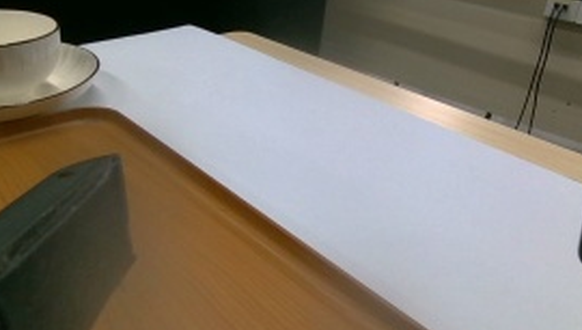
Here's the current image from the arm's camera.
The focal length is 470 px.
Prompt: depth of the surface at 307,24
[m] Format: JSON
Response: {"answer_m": 1.299}

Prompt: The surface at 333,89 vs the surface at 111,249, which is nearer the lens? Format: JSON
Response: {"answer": "surface at 111,249"}

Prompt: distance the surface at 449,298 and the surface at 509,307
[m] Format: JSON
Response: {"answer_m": 0.033}

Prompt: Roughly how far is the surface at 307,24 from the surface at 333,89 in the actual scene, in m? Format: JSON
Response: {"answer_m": 0.845}

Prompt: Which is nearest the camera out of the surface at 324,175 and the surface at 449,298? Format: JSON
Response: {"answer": "surface at 449,298"}

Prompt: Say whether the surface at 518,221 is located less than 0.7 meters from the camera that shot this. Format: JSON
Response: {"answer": true}

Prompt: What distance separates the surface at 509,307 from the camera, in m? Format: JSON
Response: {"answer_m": 0.253}

